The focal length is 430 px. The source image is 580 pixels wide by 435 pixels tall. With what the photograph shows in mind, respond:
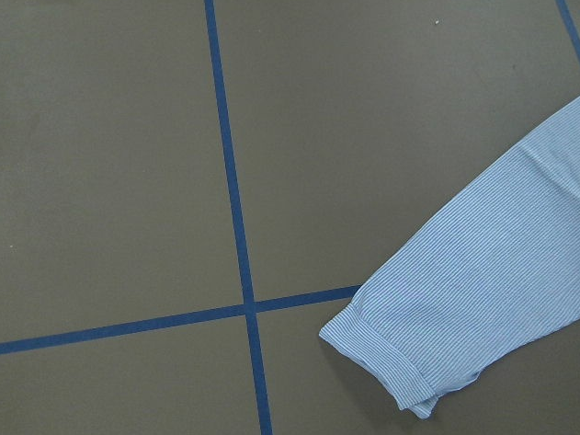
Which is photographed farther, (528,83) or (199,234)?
(528,83)

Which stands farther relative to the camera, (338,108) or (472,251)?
(338,108)

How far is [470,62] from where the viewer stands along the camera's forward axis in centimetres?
46.7

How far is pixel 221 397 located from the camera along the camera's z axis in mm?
378

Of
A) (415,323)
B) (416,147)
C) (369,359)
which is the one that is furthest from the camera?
(416,147)

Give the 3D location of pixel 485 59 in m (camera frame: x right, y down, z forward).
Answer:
(0.214, -0.173, 0.468)

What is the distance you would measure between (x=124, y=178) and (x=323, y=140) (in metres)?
0.204

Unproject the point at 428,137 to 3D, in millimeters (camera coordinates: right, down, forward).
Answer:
(144, -83, 444)

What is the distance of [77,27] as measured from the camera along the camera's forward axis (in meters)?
0.471

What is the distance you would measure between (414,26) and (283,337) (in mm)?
365

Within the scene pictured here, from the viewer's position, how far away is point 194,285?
0.402 metres

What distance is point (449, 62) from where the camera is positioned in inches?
18.36

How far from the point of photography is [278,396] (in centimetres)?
38.0

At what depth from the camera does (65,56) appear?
46.1 centimetres

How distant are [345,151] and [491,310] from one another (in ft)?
0.679

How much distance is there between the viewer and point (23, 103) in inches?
17.59

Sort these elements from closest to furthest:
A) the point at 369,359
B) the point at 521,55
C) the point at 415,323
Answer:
the point at 369,359
the point at 415,323
the point at 521,55

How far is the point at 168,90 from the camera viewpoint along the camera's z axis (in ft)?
1.486

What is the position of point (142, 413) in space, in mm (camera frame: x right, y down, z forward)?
(-130, 172, 374)

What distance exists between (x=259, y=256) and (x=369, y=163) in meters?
0.146

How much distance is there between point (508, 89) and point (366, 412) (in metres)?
0.362

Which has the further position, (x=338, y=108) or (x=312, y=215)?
(x=338, y=108)

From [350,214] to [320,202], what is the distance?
0.032 m
